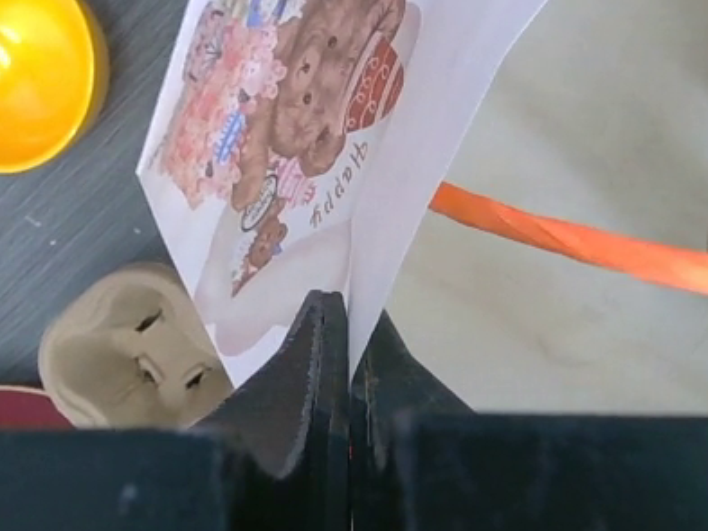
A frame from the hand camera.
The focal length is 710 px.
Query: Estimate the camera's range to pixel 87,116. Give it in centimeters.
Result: Approx. 36 centimeters.
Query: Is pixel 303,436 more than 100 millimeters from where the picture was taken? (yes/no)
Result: No.
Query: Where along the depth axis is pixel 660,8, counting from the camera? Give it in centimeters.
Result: Approx. 35 centimeters.
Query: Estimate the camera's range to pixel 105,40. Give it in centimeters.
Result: Approx. 37 centimeters.
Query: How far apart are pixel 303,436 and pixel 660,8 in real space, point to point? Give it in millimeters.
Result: Approx. 347 millimeters.
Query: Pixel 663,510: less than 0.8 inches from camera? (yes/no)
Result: No.
